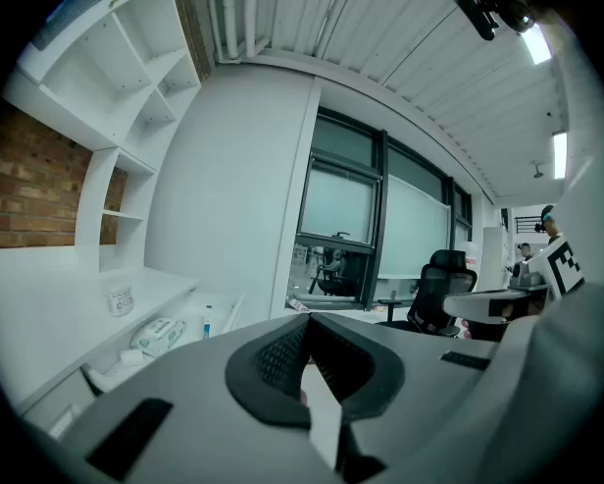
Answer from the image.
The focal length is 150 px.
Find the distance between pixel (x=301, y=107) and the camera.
Pixel (x=301, y=107) appears at a camera distance of 102.2 centimeters.
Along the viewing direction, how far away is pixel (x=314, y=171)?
The z-distance from the camera to pixel (x=314, y=171) is 138.9 centimeters.
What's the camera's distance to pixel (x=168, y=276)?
Pixel (x=168, y=276) lies at roughly 56.9 centimeters from the camera.
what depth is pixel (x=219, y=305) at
Pixel (x=219, y=305) sits 61.3 centimeters from the camera.
